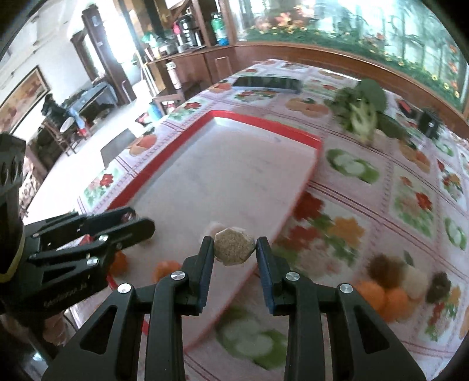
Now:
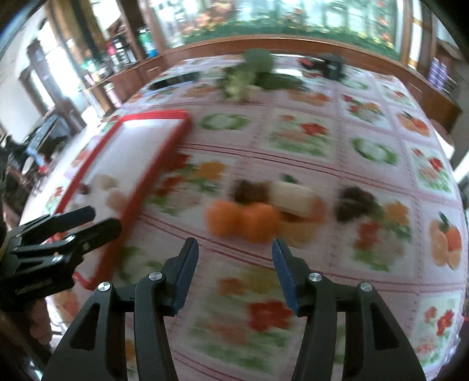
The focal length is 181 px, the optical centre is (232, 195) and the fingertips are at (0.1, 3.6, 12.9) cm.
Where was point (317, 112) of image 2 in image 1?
[423, 179]
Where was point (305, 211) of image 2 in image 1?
[417, 295]
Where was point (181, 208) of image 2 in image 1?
[314, 272]
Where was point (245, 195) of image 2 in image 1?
[384, 274]
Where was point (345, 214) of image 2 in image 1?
[433, 296]
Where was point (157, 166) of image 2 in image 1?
[295, 208]
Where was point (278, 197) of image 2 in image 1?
[408, 282]
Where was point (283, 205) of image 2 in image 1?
[408, 289]
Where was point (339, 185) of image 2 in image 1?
[433, 268]
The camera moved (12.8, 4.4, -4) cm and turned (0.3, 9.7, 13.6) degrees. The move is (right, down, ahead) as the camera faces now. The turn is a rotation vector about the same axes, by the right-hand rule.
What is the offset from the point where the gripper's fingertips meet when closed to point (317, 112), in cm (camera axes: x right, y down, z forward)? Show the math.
Same point in image 1: (423, 179)
Lens distortion: too large to triangulate
Depth ≈ 25.3 cm
Right of the camera ≈ 13.9 cm
Down from the camera ≈ -13.7 cm
Offset = (right, down, depth) - fingertips = (13.9, -13.7, 25.3) - (0.1, 3.6, 12.9) = (13.8, -17.3, 12.4) cm
Between the fingers? no
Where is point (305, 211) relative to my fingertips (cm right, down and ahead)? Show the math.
Same point in image 1: (417, 295)
Lens distortion: too large to triangulate
Depth ≈ 15.7 cm
Right of the camera ≈ 6.7 cm
Down from the camera ≈ 1.4 cm
Offset = (right, down, depth) - fingertips = (6.7, 1.4, 15.7) - (0.1, 3.6, 12.9) = (6.6, -2.2, 2.8) cm
Between the fingers? no
